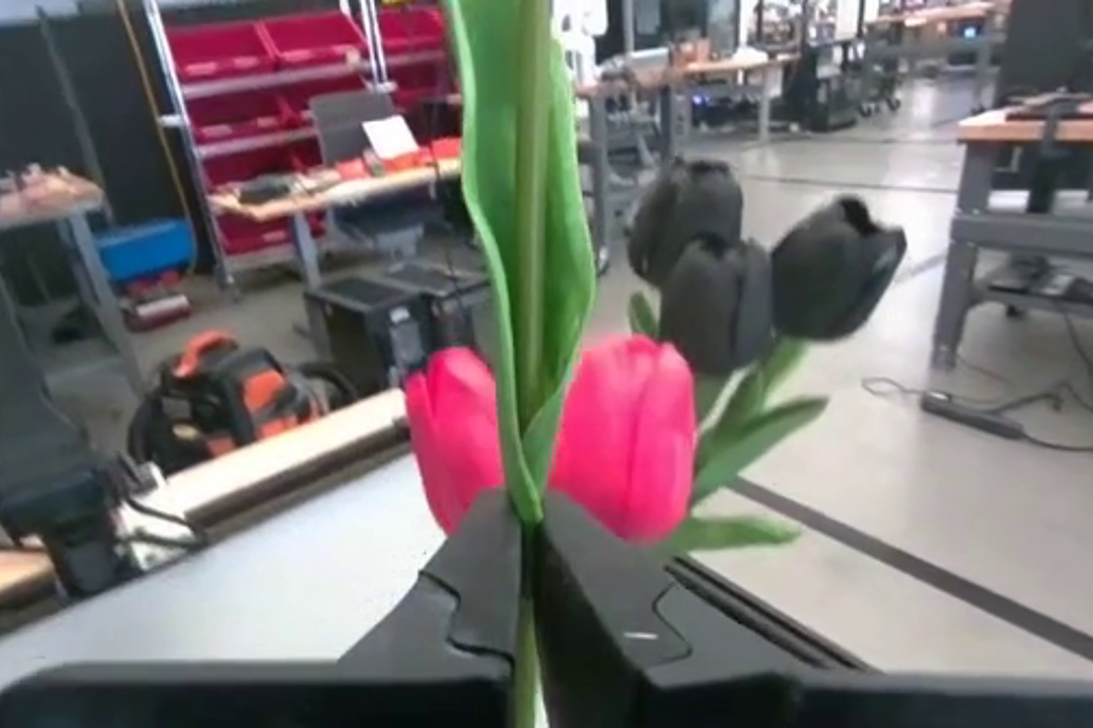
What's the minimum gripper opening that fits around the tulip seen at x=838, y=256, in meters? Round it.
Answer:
My estimate is 0.04 meters.
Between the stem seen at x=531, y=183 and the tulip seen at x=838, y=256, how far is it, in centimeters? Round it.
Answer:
About 16 centimeters apart.
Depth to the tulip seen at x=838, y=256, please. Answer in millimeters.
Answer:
That's 211 millimeters.
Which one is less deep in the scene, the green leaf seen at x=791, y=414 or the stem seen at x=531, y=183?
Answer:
The closer one is the stem.
